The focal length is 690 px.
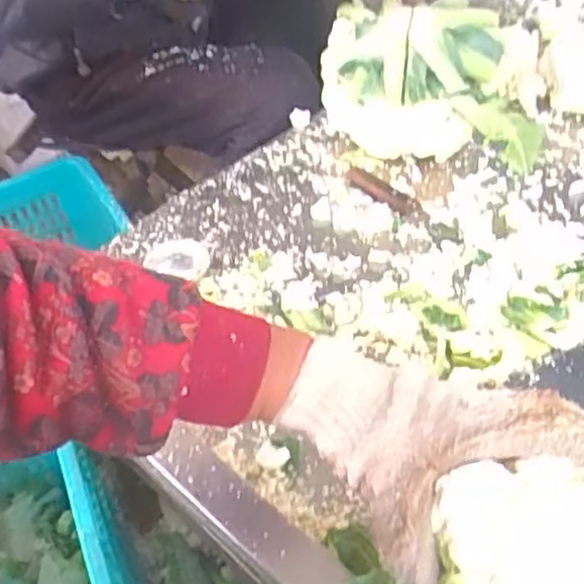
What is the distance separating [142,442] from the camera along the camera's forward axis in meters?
0.369

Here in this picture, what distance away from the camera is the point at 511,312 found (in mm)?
608

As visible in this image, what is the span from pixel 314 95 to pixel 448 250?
30.6cm

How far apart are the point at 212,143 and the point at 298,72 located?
0.159 m

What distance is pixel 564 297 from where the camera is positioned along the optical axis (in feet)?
2.035

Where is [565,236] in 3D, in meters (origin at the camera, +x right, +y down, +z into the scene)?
(0.280, -0.057, 0.694)

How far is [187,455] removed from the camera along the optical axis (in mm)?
475

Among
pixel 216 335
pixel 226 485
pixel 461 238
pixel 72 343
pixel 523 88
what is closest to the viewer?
pixel 72 343

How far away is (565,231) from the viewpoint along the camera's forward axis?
70.2 cm

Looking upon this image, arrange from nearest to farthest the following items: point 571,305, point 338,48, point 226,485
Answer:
point 226,485, point 571,305, point 338,48

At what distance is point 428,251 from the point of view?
70.0 centimetres

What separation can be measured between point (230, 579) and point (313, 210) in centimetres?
45.5

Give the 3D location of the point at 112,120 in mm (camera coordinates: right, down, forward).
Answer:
(-256, -245, 978)

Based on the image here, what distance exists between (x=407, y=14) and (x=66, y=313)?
563 millimetres

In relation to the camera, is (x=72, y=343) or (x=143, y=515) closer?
(x=72, y=343)

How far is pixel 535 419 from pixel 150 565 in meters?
0.667

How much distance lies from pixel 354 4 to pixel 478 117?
194 mm

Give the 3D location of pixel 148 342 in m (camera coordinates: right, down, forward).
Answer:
(-0.073, 0.026, 0.355)

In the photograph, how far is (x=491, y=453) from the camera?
0.364m

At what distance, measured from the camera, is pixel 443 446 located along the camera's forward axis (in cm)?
36.9

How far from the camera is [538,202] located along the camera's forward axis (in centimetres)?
73.9

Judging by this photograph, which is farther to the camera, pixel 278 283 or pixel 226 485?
pixel 278 283

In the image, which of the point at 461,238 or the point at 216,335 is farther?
the point at 461,238
